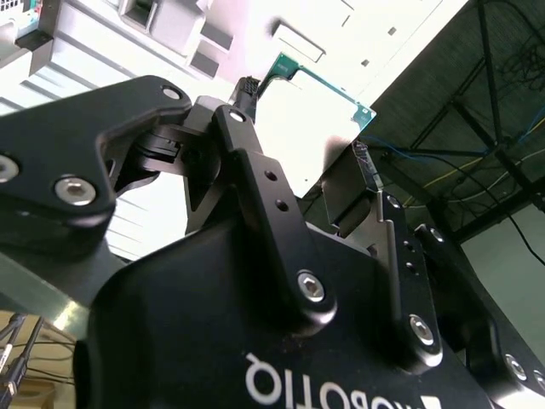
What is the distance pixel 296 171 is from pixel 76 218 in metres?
0.116

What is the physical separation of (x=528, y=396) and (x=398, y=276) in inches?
1.73

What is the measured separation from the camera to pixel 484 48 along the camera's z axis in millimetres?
1069

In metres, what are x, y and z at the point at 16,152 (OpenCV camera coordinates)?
(-0.047, -0.009, 0.062)

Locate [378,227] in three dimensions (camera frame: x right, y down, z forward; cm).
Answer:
(3.6, 0.8, 11.3)

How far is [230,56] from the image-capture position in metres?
0.364

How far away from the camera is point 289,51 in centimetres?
35.9

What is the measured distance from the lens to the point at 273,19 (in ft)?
1.112

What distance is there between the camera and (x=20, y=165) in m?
0.061

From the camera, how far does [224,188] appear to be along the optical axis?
0.326ft

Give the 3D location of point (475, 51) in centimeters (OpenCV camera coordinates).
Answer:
(72.4, -53.7, 117.8)

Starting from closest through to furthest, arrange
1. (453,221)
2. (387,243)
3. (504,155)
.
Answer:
(387,243) < (504,155) < (453,221)

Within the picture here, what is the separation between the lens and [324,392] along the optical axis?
6.2cm

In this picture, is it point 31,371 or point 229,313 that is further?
point 31,371

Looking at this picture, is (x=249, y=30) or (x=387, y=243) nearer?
(x=387, y=243)

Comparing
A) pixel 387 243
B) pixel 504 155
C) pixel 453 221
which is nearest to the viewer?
pixel 387 243

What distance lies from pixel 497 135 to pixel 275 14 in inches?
38.61

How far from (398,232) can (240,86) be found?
92mm

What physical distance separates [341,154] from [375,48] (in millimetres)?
263

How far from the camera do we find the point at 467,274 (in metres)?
0.114

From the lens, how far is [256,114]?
0.479ft

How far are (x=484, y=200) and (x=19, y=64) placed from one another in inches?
72.28

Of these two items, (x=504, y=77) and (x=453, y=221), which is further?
(x=453, y=221)
